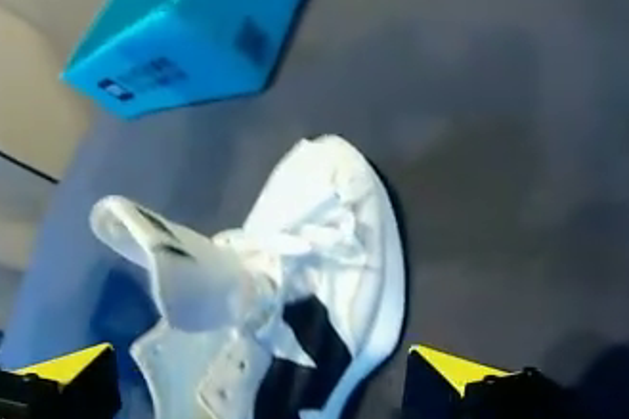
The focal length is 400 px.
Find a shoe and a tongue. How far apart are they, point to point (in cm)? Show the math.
Shoe: at (283, 308), depth ≈ 20.2 cm
Tongue: at (203, 289), depth ≈ 16.0 cm
Gap across the image ≈ 4.0 cm
Depth gap = 20.2 − 16.0 = 4.2 cm
Straight-line distance = √(gap across the image² + depth gap²) = √(4.0² + 4.2²) = 5.8 cm
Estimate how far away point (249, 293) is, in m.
0.185
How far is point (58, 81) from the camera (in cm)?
167.4
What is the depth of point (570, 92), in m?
0.206
